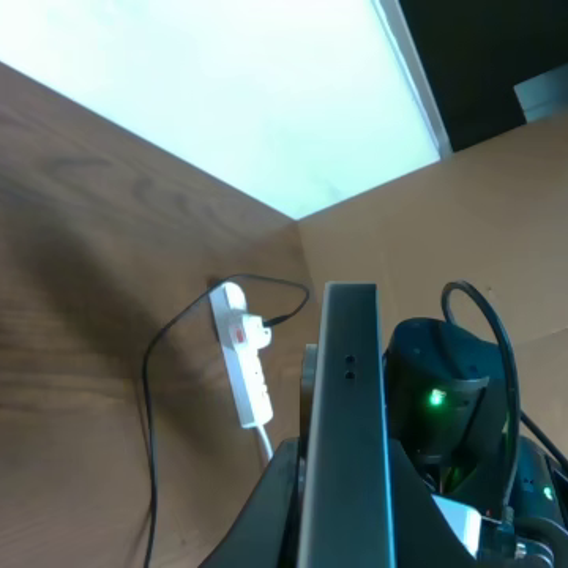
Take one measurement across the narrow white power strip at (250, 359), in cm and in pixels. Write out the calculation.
Real size ≈ 20.4 cm
Opposite edges: (231, 283), (266, 422)
Size in the image = sqrt((266 - 231)^2 + (422 - 283)^2) = 143 px
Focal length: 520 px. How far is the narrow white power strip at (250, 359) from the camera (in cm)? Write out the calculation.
Depth = focal length * real size / size in the image = 520 * 20.4 / 143 = 74.2 cm
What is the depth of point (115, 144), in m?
0.641
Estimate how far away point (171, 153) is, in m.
0.758
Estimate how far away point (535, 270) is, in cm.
96.8
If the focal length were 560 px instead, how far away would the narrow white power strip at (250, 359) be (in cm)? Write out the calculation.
Depth = focal length * real size / size in the image = 560 * 20.4 / 143 = 79.9 cm
